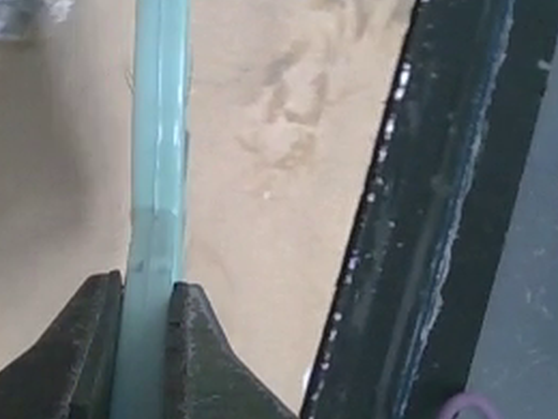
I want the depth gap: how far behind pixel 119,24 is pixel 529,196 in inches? Approximately 7.2 inches
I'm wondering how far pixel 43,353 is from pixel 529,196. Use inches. Approximately 16.4 inches
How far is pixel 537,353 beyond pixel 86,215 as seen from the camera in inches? Approximately 8.3 inches
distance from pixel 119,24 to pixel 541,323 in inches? Approximately 12.9 inches
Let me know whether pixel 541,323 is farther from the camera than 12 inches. Yes
